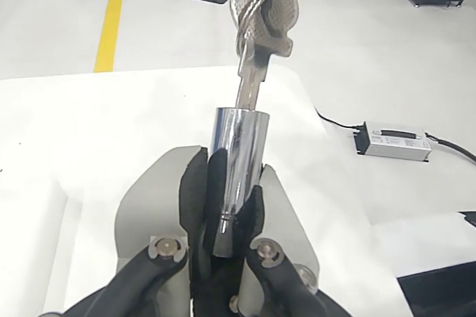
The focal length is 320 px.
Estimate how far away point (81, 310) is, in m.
0.078
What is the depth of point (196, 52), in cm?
182.3
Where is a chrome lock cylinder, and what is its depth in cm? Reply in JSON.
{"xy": [238, 155], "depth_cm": 10.6}
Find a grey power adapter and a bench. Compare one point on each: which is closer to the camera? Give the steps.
Grey power adapter: at (398, 141), depth ≈ 128.2 cm
Bench: at (56, 116), depth ≈ 53.3 cm
Depths: 53.3 < 128.2
Answer: bench
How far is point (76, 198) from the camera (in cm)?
43.2
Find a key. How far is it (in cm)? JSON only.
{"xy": [266, 10], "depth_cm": 10.5}
